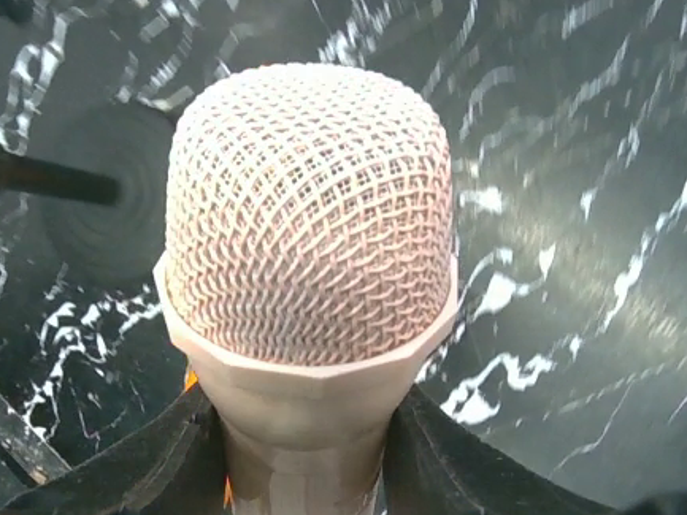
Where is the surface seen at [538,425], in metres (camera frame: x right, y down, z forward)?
(0.100, 0.087, 0.319)

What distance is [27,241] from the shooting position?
1.277 feet

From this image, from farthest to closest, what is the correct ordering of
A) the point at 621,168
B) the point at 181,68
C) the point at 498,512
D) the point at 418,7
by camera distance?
the point at 181,68, the point at 418,7, the point at 621,168, the point at 498,512

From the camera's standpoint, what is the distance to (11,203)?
393mm

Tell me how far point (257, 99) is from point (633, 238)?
0.911 feet

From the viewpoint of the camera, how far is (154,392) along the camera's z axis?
36.7 centimetres

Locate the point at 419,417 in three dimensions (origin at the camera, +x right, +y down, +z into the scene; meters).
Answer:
(0.013, 0.028, 0.107)

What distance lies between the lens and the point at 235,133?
3.06 inches

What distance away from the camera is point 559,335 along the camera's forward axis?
1.043 ft

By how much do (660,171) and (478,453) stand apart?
266mm

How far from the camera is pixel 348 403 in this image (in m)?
0.089

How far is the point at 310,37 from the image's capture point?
1.152 feet

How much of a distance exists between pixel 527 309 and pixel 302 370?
0.847 feet

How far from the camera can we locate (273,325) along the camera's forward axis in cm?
8.2

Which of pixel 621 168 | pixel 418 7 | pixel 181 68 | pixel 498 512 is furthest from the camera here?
pixel 181 68

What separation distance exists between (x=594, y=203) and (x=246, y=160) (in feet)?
0.907

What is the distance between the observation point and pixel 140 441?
0.094m

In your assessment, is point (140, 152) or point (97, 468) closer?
point (97, 468)

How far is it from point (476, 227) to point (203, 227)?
0.264 metres

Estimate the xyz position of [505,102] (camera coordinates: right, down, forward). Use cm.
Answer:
(8.2, -7.9, 32.8)

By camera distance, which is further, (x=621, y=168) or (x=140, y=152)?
(x=140, y=152)

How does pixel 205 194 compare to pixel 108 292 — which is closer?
pixel 205 194
